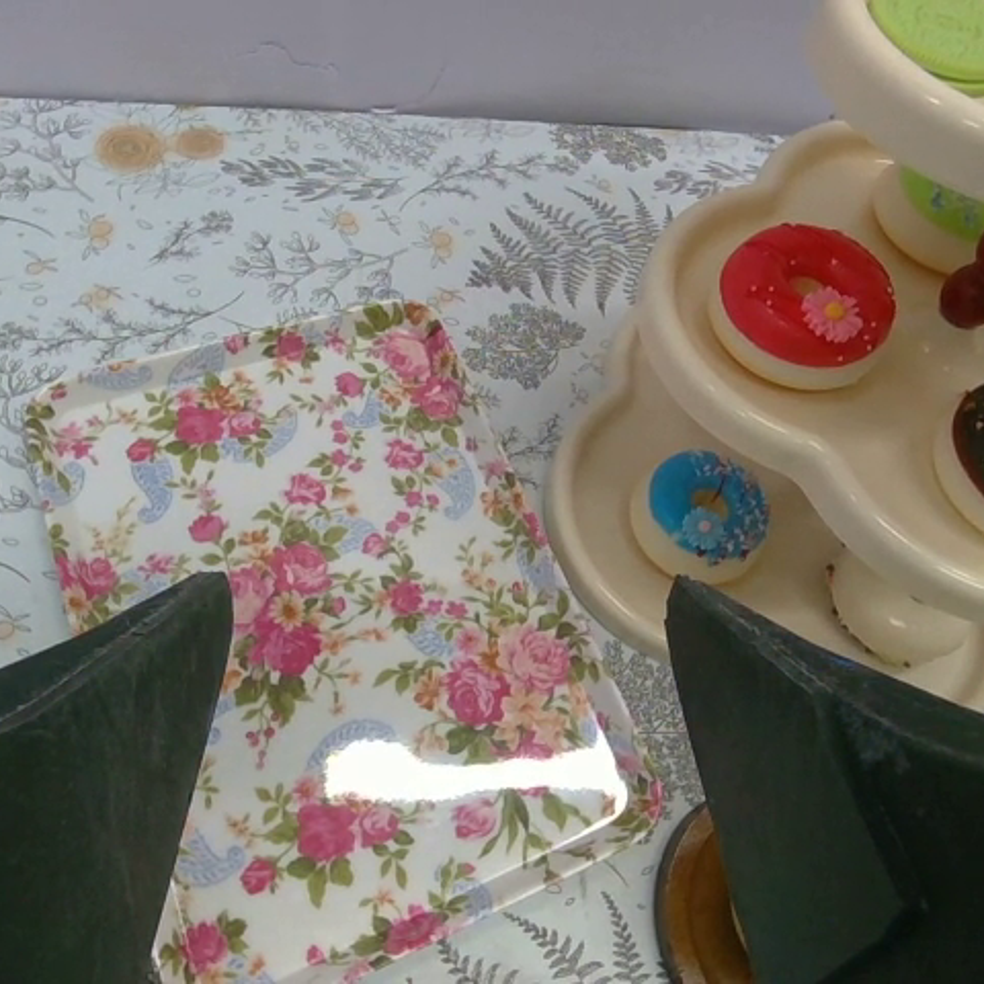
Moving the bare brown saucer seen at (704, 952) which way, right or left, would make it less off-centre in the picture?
left

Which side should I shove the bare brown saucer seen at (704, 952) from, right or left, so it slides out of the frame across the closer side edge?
left

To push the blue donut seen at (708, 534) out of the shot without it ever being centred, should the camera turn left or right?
left

